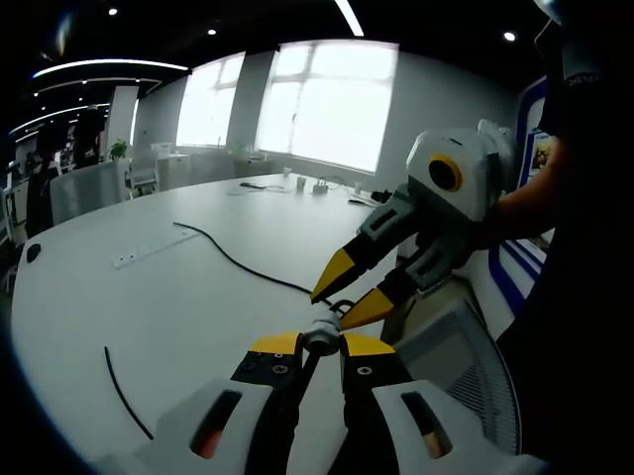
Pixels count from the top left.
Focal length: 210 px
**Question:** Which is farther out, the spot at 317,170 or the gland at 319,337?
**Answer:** the spot at 317,170

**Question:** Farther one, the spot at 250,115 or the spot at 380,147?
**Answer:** the spot at 250,115

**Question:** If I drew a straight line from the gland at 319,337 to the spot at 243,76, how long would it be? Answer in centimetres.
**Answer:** 404 cm

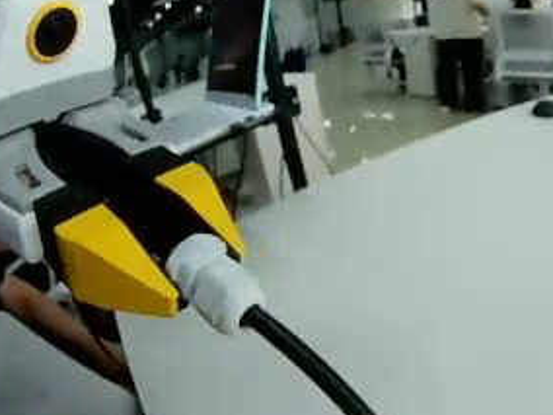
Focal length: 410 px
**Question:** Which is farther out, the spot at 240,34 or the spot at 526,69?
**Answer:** the spot at 526,69

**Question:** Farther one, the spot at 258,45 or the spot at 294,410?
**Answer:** the spot at 258,45

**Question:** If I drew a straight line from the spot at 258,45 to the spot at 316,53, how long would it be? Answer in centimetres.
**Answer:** 529 cm

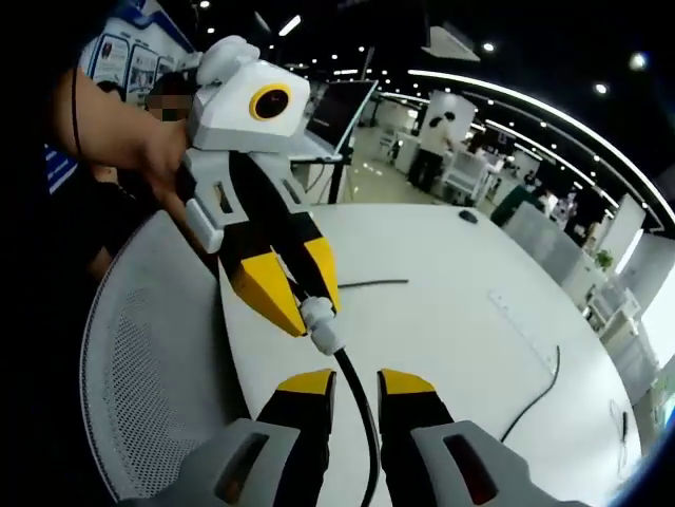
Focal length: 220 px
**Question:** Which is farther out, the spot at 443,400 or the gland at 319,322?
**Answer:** the spot at 443,400

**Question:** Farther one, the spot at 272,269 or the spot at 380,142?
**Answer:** the spot at 380,142

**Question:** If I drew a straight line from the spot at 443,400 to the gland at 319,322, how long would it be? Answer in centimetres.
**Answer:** 29 cm

